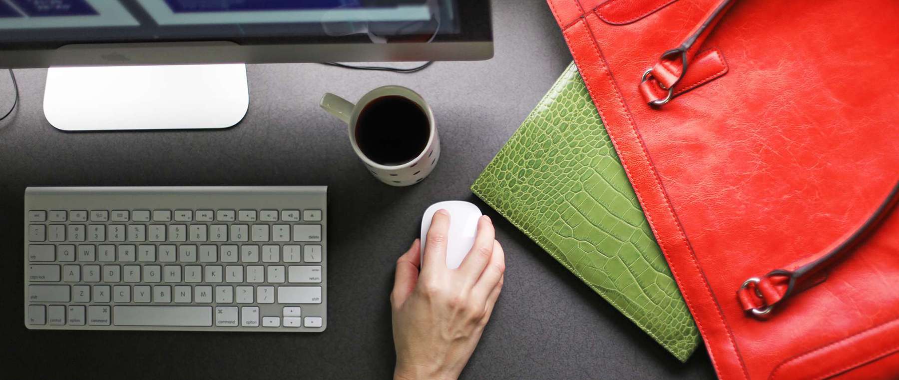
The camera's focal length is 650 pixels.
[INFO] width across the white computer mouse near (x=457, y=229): 0.051m
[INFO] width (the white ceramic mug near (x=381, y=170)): 0.073m
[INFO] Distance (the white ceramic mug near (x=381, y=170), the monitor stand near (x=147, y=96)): 0.264m
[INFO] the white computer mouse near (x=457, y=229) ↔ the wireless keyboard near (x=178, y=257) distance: 0.262m
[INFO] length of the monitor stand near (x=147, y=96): 0.197m
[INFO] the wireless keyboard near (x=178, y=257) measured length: 0.280m
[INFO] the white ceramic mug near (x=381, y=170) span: 0.109m
